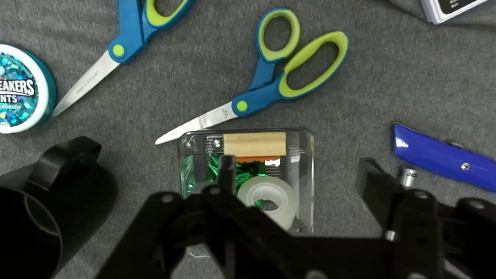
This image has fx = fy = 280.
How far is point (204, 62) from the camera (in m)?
0.270
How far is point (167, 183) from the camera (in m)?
0.291
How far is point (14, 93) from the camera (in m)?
0.251
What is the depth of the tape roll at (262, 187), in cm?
24.7
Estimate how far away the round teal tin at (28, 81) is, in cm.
24.7
